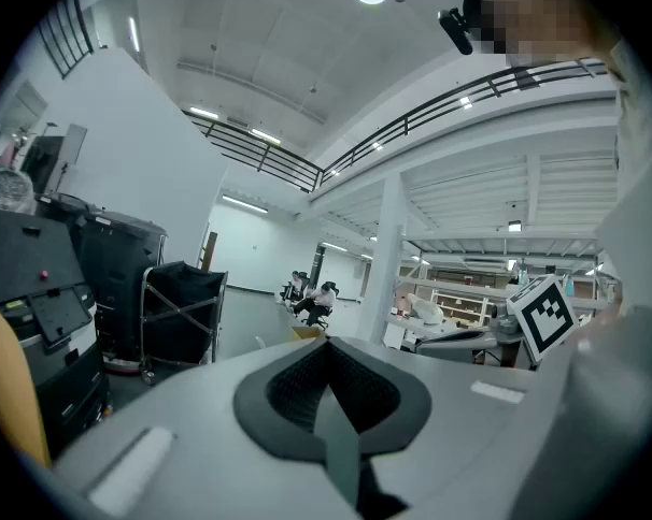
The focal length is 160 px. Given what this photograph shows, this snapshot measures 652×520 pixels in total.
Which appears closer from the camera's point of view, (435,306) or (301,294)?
(435,306)

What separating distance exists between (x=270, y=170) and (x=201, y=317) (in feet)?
11.781

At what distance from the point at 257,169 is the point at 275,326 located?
10.803 feet

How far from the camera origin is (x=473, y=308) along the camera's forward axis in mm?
4144

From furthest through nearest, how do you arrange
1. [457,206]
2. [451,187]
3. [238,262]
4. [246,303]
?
1. [238,262]
2. [246,303]
3. [457,206]
4. [451,187]

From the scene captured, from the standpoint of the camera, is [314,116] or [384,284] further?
[314,116]

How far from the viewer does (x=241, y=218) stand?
13.505ft

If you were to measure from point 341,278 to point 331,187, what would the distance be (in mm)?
3566

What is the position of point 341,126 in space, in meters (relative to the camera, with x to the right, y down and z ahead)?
(0.421, -3.690, 3.713)

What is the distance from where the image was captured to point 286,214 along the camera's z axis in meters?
4.759

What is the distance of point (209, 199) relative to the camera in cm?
151.4

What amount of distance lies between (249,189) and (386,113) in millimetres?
3596

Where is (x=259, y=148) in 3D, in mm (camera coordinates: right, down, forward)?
(-1519, -2553, 3152)

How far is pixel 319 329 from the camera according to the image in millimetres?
2033

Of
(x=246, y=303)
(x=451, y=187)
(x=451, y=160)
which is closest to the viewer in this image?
(x=451, y=160)

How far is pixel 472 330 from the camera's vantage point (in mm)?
175

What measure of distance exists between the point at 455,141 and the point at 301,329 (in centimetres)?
271.9

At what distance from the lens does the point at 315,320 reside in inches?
137.31

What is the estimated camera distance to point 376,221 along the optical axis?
399.2 cm

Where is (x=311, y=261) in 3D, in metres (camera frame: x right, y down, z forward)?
(-0.471, 0.052, 5.236)

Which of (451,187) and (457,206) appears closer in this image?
(451,187)

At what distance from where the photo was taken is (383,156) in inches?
73.49

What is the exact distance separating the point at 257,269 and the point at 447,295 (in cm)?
640.1
